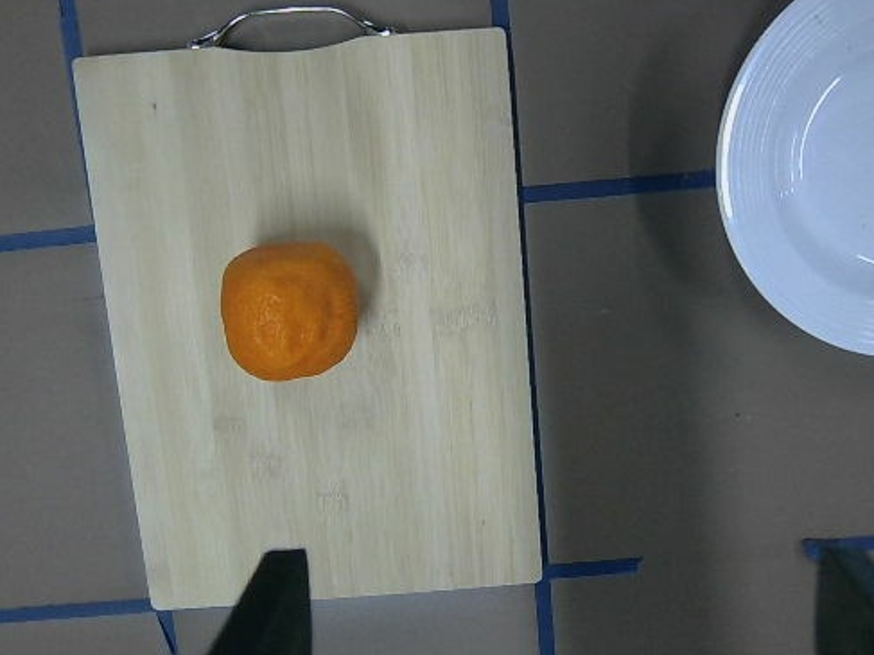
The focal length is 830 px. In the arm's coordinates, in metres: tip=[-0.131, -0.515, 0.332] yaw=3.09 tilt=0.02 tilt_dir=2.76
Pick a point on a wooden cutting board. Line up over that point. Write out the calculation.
Wooden cutting board: pixel (388, 463)
Where the gripper would land: (505, 301)
Gap right in the image ≈ -0.073 m
Gap up in the image ≈ -0.098 m
Image right, in the arm's axes = (cos(yaw), sin(yaw)) = (cos(3.09), sin(3.09)) = (-0.999, 0.052)
Image up, in the arm's axes = (-sin(yaw), cos(yaw)) = (-0.052, -0.999)
Move = gap right × image right + gap up × image up = -0.073 × (-0.999, 0.052) + (-0.098) × (-0.052, -0.999) = (0.078, 0.094) m
Goal = tip + move = (-0.131, -0.515) + (0.078, 0.094) = (-0.053, -0.421) m
Distance to move = √(0.078² + 0.094²) = 0.122 m
Lined up already (within 0.02 m)? 0.122 ≥ 0.02, so no
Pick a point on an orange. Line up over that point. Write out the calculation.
Orange: pixel (289, 298)
Where the gripper would land: (505, 301)
Gap right in the image ≈ -0.110 m
Gap up in the image ≈ 0.015 m
Image right, in the arm's axes = (cos(yaw), sin(yaw)) = (cos(3.09), sin(3.09)) = (-0.999, 0.052)
Image up, in the arm's axes = (-sin(yaw), cos(yaw)) = (-0.052, -0.999)
Move = gap right × image right + gap up × image up = -0.110 × (-0.999, 0.052) + 0.015 × (-0.052, -0.999) = (0.109, -0.021) m
Goal = tip + move = (-0.131, -0.515) + (0.109, -0.021) = (-0.022, -0.536) m
Distance to move = √(0.109² + (-0.021)²) = 0.111 m
Lined up already (within 0.02 m)? 0.111 ≥ 0.02, so no
